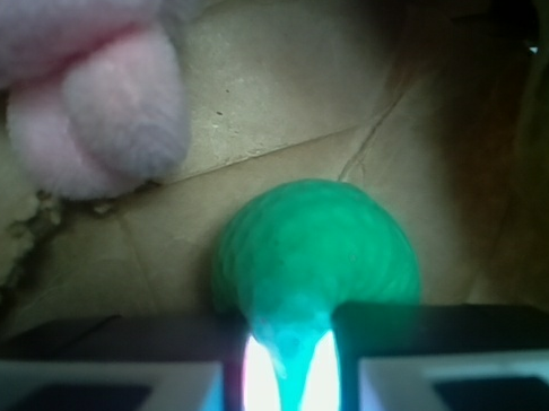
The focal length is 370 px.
<question>How far back from the lens is point (x=88, y=86)?
A: 66 mm
B: 43 mm</question>
<answer>B: 43 mm</answer>
<question>Along the viewing direction, how far away is point (x=418, y=190)?
A: 88 mm
B: 150 mm</question>
<answer>A: 88 mm</answer>
<question>Checking: how far is point (x=345, y=49) from my camera right now?
A: 49 mm
B: 139 mm
C: 82 mm</question>
<answer>C: 82 mm</answer>
<question>Need depth of point (x=442, y=172) from the camera.
A: 176 mm
B: 88 mm</question>
<answer>B: 88 mm</answer>
<question>Depth of point (x=414, y=89) from the viewer?
A: 187 mm
B: 86 mm</question>
<answer>B: 86 mm</answer>
<question>Depth estimate for point (x=219, y=117), please.
A: 155 mm
B: 75 mm
C: 36 mm
D: 321 mm</question>
<answer>B: 75 mm</answer>
<question>Point (x=224, y=192) — depth?
A: 120 mm
B: 190 mm
C: 300 mm
D: 76 mm</question>
<answer>D: 76 mm</answer>
